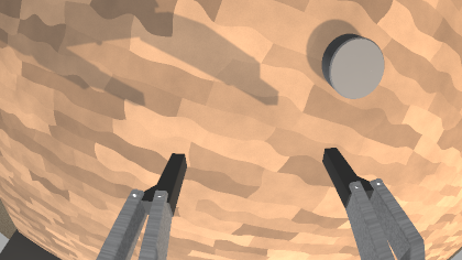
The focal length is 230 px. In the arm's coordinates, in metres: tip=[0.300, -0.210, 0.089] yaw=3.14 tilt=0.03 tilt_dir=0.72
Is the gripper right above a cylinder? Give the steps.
Cylinder: pixel (353, 65)
Spot straight below the gripper: (253, 123)
Gap right in the picture ≈ 0.074 m
Gap up in the picture ≈ 0.056 m
Picture right, in the arm's axes = (cos(yaw), sin(yaw)) = (cos(3.14), sin(3.14)) = (-1.000, 0.002)
Picture up, in the arm's axes = (-sin(yaw), cos(yaw)) = (-0.002, -1.000)
Move = gap right × picture right + gap up × picture up = 0.074 × (-1.000, 0.002) + 0.056 × (-0.002, -1.000) = (-0.074, -0.056) m
Target = tip + move = (0.300, -0.210) + (-0.074, -0.056) = (0.226, -0.266) m
Distance to move = √((-0.074)² + (-0.056)²) = 0.093 m
Lined up (within 0.02 m)? 0.093 ≥ 0.02, so no
